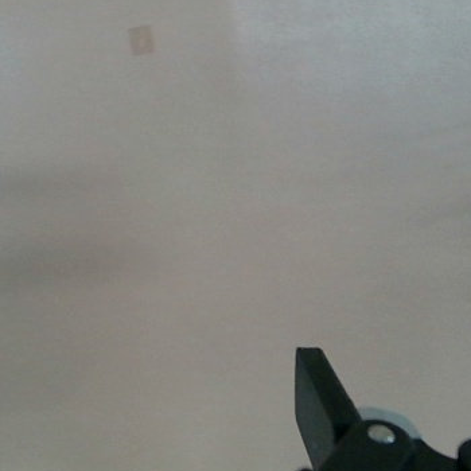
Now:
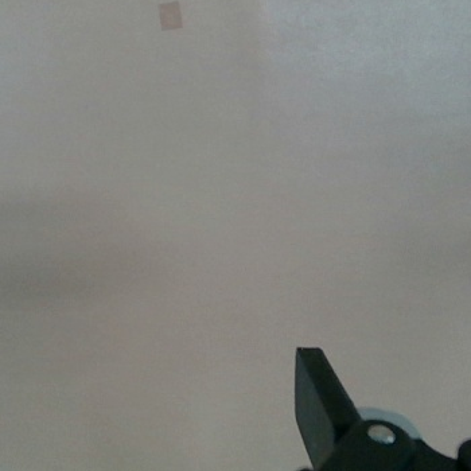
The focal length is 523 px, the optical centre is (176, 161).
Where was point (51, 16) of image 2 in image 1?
[19, 45]
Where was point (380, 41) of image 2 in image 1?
[360, 58]
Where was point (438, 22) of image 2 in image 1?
[419, 37]
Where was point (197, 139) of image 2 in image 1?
[174, 166]
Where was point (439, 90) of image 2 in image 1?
[423, 108]
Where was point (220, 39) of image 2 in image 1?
[193, 63]
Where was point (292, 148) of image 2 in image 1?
[272, 172]
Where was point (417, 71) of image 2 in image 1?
[400, 89]
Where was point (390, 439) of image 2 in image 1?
on the gripper
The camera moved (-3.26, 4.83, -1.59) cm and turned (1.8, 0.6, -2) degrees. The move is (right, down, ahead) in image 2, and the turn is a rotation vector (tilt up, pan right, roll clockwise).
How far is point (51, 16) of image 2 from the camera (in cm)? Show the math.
Same point in image 1: (19, 45)
Lens distortion: small
With the camera's turn undone = (19, 45) rotated by (-1.8, -0.6, 2) degrees = (18, 56)
Disparity in y = 56 − 16 = 40 px
Pixels from centre = 56 − 161 = -105 px
Depth = (focal length × move down − pixels from centre × move ahead) / disparity = (523 × 4.83 − (-105) × (-1.59)) / 40 = (2526.09 − 166.95) / 40 = 2359.14 / 40 = 59.0 cm
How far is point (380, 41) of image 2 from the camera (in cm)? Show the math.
Same point in image 1: (360, 58)
Lens distortion: small
With the camera's turn undone = (360, 58) rotated by (-1.8, -0.6, 2) degrees = (356, 82)
Disparity in y = 82 − 41 = 41 px
Pixels from centre = 82 − 161 = -79 px
Depth = (focal length × move down − pixels from centre × move ahead) / disparity = (523 × 4.83 − (-79) × (-1.59)) / 41 = (2526.09 − 125.61) / 41 = 2400.48 / 41 = 58.5 cm
